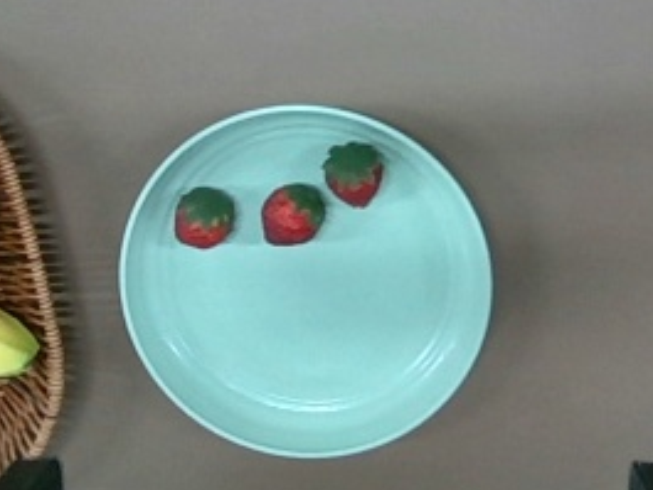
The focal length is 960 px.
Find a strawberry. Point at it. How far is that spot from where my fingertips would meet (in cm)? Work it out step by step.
Where the fingertips would meet: at (349, 482), depth ≈ 16.4 cm
Strawberry: at (294, 210), depth ≈ 49.0 cm
Forward = object depth - fingertip depth = 49.0 - 16.4 = 32.6 cm
Right of the fingertips ≈ -4.8 cm
Down from the fingertips ≈ -1.7 cm
Straight-line distance = √(forward² + right² + down²) = √(32.6² + (-4.8)² + (-1.7)²) = 33.0 cm
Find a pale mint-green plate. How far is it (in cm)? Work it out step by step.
Pixel: (311, 350)
Edge pixels: (121, 281), (491, 281)
Span in pixels = 491 - 121 = 370 px
Actual span ≈ 19.7 cm
Distance from the camera = focal length × actual span / span in pixels = 960 × 19.7 / 370 = 51.1 cm
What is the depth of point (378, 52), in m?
0.508
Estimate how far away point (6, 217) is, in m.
0.510
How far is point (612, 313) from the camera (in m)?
0.532
